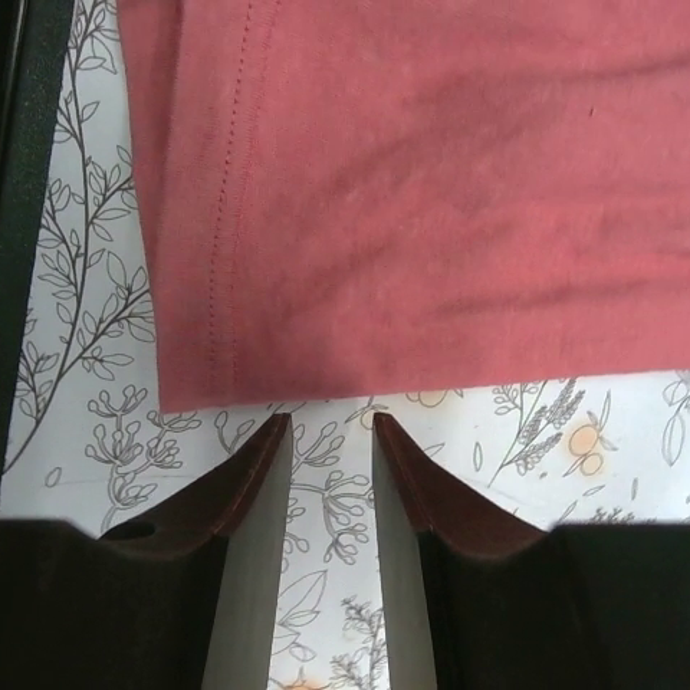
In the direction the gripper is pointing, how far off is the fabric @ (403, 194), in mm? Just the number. 47
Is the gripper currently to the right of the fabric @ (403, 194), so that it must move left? no
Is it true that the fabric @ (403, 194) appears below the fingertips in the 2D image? no
